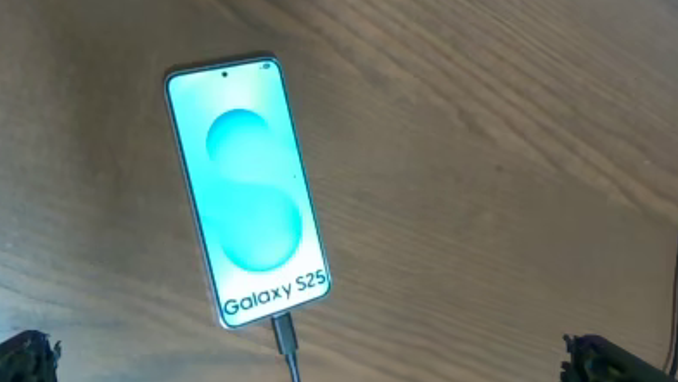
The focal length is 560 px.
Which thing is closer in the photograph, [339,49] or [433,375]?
[339,49]

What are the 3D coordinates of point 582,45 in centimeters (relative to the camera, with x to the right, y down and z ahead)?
(19.8, -11.9, 46.4)

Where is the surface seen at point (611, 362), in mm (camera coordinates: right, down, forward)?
(40, 25, 86)

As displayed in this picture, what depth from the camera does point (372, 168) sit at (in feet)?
1.205

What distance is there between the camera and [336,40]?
356 millimetres

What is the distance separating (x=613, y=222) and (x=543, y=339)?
0.120 meters

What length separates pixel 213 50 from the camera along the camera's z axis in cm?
31.8

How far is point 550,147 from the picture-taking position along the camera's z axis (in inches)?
17.49

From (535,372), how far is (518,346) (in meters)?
0.027

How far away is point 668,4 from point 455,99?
0.271 m

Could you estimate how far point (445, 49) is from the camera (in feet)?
1.304

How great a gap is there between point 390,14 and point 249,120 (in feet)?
0.425

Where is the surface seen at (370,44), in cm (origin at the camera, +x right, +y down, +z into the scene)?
(2.1, -9.7, 36.8)

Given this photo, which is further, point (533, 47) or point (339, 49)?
point (533, 47)

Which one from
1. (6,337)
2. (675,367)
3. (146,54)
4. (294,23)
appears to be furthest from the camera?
(675,367)

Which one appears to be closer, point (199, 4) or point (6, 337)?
point (6, 337)

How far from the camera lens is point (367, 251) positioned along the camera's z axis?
36.4 centimetres

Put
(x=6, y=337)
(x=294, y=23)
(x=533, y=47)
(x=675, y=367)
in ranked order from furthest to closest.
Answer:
(x=675, y=367)
(x=533, y=47)
(x=294, y=23)
(x=6, y=337)

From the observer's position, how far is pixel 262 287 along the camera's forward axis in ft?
1.046

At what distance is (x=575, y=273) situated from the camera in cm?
45.3

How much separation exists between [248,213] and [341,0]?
15.1 centimetres

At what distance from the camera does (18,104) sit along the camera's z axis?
0.270m

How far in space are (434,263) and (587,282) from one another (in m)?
0.151
